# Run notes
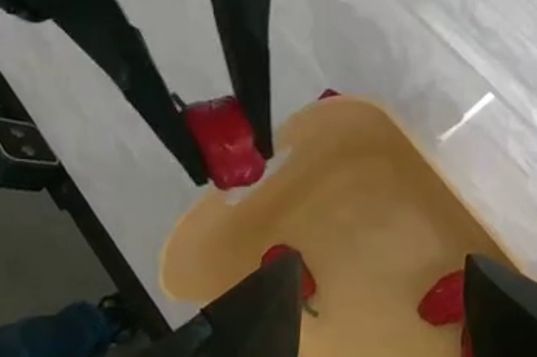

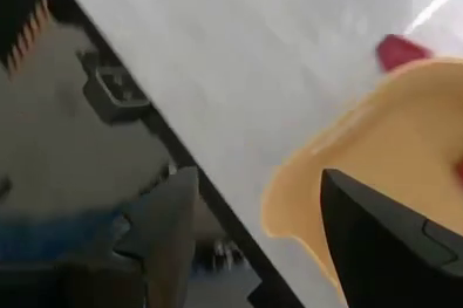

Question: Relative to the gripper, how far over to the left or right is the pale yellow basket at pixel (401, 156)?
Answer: I need to move sideways to line up with the pale yellow basket at pixel (401, 156), and the move is 11.1 cm right.

